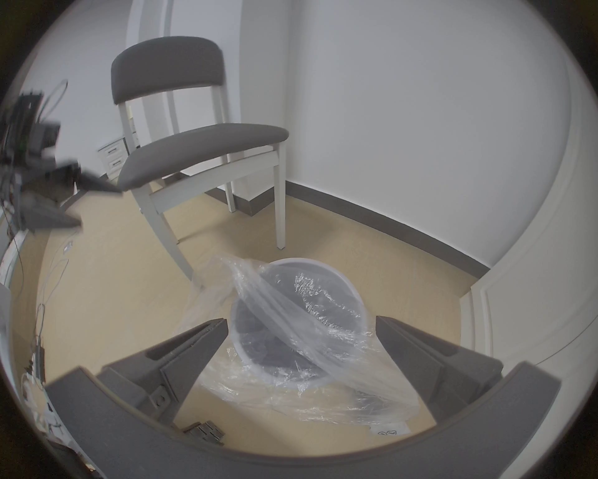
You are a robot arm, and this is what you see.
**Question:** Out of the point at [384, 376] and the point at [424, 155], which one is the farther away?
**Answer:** I'd go with the point at [424, 155].

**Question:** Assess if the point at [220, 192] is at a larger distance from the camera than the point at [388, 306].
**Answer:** yes

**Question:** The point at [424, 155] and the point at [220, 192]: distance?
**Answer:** I'd say 0.994 meters.

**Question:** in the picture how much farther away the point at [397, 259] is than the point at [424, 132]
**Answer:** Around 0.227 meters deeper.

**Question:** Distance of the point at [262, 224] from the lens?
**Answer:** Maybe 0.763 meters.

